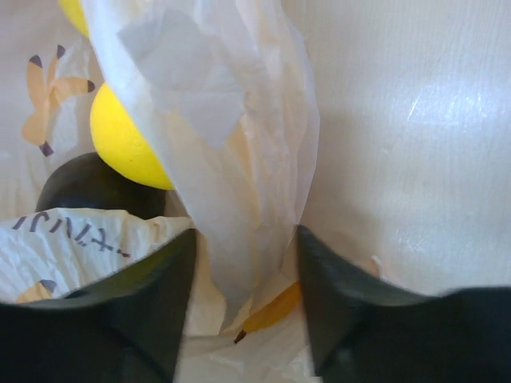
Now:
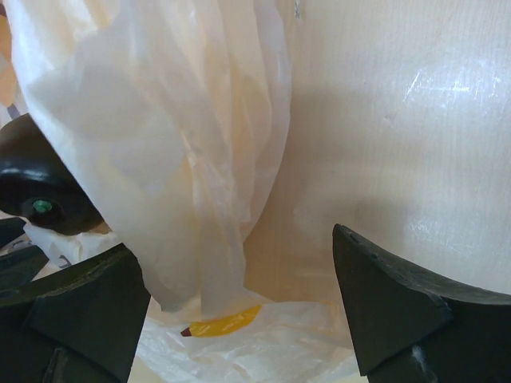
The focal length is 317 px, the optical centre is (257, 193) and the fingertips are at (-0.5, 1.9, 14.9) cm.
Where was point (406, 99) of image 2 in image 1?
[402, 132]
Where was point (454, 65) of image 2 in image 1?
[445, 102]
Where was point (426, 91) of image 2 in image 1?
[420, 125]
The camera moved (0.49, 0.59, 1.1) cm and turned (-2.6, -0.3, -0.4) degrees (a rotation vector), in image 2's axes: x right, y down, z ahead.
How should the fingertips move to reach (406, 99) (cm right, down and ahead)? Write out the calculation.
Match in image 1: (402, 132)
Lens distortion: small
Without the rotation = (402, 132) rotated by (2.6, 0.3, 0.4) degrees = (406, 118)
Parallax in y = 118 - 99 = 19 px
Pixels from centre = 118 - 193 = -75 px
Depth = (focal length × move down - pixels from centre × move ahead) / parallax = (317 × 0.59 - (-75) × 1.1) / 19 = (187.03 - (-82.5)) / 19 = 269.53 / 19 = 14.2 cm
Right of the camera ≈ 6.8 cm
Down from the camera ≈ -4.3 cm
From the fingertips = (right, down, depth) - fingertips = (6.8, -4.3, 14.2) - (-0.5, 1.9, 14.9) = (7.3, -6.2, -0.7) cm
Between the fingers? no
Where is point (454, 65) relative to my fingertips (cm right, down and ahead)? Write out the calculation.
Match in image 1: (445, 102)
Lens distortion: small
Without the rotation = (445, 102) rotated by (2.6, 0.3, 0.4) degrees = (451, 87)
Parallax in y = 87 - 65 = 22 px
Pixels from centre = 87 - 193 = -106 px
Depth = (focal length × move down - pixels from centre × move ahead) / parallax = (317 × 0.59 - (-106) × 1.1) / 22 = (187.03 - (-116.6)) / 22 = 303.63 / 22 = 13.8 cm
Right of the camera ≈ 8.7 cm
Down from the camera ≈ -5.7 cm
From the fingertips = (right, down, depth) - fingertips = (8.7, -5.7, 13.8) - (-0.5, 1.9, 14.9) = (9.2, -7.6, -1.1) cm
Between the fingers? no
